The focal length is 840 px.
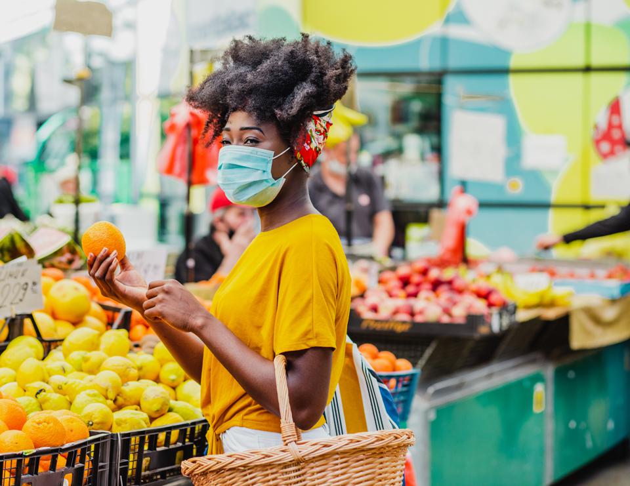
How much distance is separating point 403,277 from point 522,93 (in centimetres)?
547

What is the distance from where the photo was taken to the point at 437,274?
481cm

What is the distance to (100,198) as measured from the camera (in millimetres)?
11203

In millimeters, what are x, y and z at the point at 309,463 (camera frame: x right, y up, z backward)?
(-11, -436, -1663)

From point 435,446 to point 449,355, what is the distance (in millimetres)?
445

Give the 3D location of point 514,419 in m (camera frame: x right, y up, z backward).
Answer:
(1.09, -0.96, -4.60)

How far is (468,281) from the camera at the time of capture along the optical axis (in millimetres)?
4922

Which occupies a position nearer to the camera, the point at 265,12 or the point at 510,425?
the point at 510,425

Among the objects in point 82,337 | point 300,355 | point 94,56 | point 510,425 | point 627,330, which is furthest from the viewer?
point 94,56

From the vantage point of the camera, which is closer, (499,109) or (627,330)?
(627,330)

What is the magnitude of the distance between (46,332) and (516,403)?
279cm

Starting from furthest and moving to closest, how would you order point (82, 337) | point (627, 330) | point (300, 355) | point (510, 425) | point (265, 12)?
point (265, 12), point (627, 330), point (510, 425), point (82, 337), point (300, 355)

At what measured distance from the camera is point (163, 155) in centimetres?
548

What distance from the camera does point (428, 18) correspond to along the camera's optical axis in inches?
390

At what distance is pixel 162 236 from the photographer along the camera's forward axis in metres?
10.8

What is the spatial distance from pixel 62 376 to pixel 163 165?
3.31 m

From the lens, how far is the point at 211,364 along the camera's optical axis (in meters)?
1.91

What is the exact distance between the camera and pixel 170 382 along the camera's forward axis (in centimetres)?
251

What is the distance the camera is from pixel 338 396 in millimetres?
2047

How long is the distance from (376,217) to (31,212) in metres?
6.30

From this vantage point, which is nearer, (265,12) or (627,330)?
(627,330)

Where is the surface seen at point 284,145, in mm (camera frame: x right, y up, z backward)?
(-67, 214, -1843)

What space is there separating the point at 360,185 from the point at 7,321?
15.9 ft
